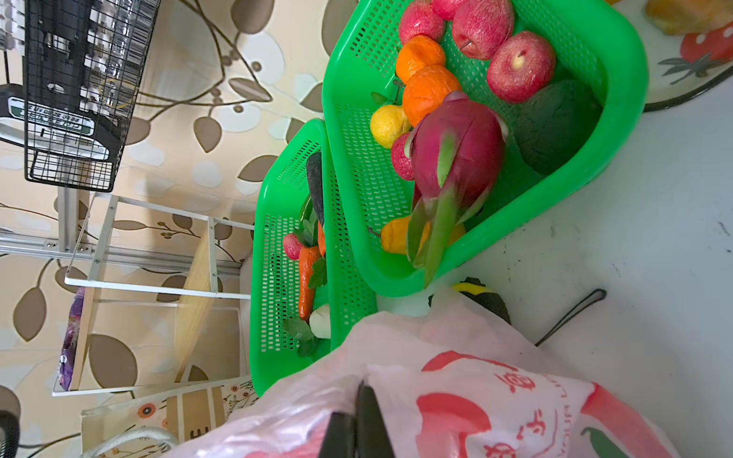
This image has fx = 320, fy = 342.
Q1. distance from camera to pixel <204, 342>? Reply in plain English.
A1. The range from the camera to pixel <204, 342> is 836 mm.

Q2. Tell me how far it is between pixel <400, 27> and pixel <52, 405>. Reply in plain English.
A2. The actual distance between pixel <400, 27> and pixel <52, 405> is close to 944 mm.

Q3. Along the viewing direction, how far away is pixel <400, 27>? Reply in plain English.
A3. The camera sees pixel <400, 27> at a depth of 418 mm.

Q4. Tell me how far into the scene pixel <497, 299> sits, measured from the camera. Reply in plain English.
A4. The camera is separated from pixel <497, 299> by 290 mm.

Q5. Estimate how far from the lens pixel <5, 367> is. Reply in plain English.
A5. The distance between the camera and pixel <5, 367> comes out to 624 mm.

Q6. depth of pixel <166, 422>
Reply in plain English.
A6. By my estimate, pixel <166, 422> is 559 mm from the camera.

